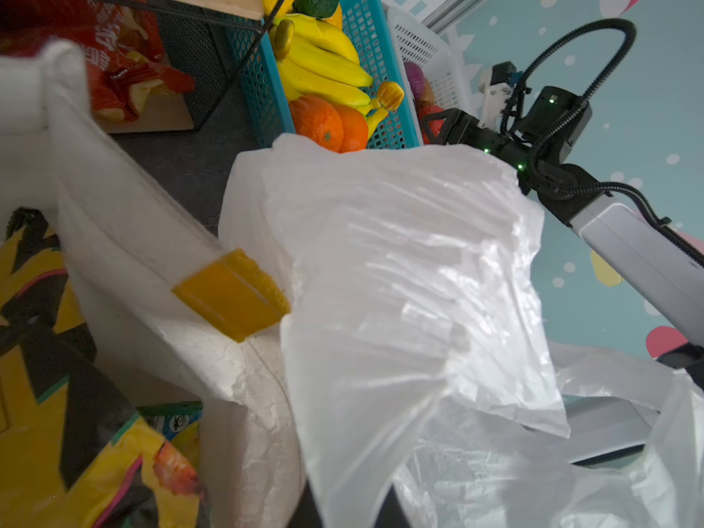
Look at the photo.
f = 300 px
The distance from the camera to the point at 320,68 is 40 centimeters.
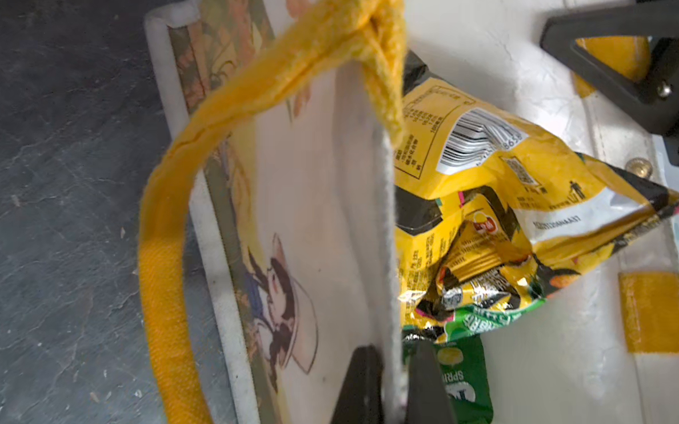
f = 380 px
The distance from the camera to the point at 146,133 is 27 centimeters.
